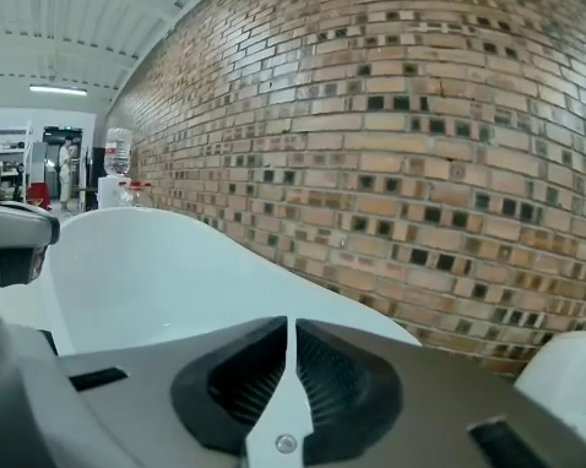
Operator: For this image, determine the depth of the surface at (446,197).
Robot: 39.5 cm
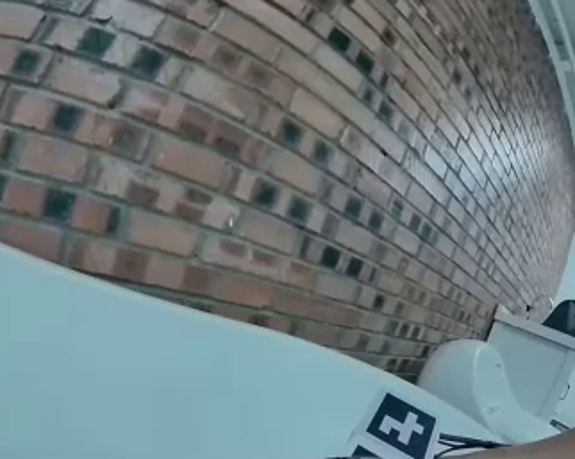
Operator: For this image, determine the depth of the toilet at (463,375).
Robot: 55.9 cm
